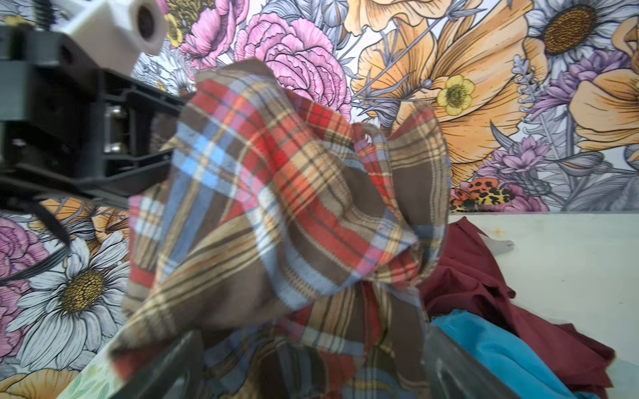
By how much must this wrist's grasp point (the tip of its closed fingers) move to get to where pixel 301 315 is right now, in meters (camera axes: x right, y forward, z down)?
(-0.006, 0.036, 0.006)

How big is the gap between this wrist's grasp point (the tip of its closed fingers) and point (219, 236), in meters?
0.06

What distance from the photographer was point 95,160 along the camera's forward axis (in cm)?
11.5

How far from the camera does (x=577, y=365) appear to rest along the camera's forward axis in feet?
0.82

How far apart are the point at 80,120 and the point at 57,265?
2.361ft

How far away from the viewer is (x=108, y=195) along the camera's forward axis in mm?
124

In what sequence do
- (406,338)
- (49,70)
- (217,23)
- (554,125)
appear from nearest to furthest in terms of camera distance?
(49,70), (406,338), (554,125), (217,23)

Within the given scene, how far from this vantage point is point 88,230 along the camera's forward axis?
62.2cm

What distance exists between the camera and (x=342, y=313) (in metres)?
0.14

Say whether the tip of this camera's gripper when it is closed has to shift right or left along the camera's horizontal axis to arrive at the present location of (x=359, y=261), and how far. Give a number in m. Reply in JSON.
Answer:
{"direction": "right", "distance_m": 0.024}

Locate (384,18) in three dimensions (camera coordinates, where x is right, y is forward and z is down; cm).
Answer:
(12.4, 39.0, -31.6)

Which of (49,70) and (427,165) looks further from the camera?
(427,165)

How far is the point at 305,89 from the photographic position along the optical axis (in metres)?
0.52

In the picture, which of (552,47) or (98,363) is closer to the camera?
(552,47)

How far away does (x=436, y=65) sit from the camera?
39.9cm

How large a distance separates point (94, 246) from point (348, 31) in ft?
2.71

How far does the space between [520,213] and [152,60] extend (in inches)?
39.91

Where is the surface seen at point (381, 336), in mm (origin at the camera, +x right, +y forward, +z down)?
(46, 150, 79)

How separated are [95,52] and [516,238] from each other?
2.035 ft

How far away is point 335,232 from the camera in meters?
0.12

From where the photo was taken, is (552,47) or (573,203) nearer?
(552,47)

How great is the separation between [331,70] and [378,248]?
46.7 cm

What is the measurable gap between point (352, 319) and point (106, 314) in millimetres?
841

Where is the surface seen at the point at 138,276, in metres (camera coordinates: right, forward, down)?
(-0.100, 0.128, 0.035)

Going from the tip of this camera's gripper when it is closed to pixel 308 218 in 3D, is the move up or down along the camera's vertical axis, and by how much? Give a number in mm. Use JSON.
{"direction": "up", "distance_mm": 47}

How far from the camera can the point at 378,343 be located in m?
0.15

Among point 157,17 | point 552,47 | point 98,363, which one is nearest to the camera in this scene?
point 157,17
